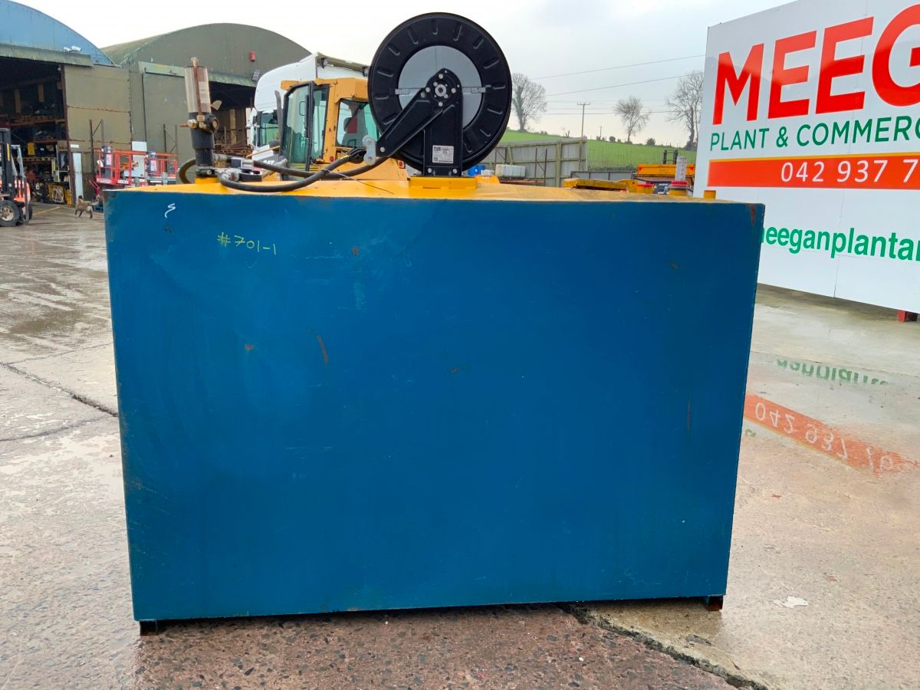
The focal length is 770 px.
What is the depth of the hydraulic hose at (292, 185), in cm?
230.8
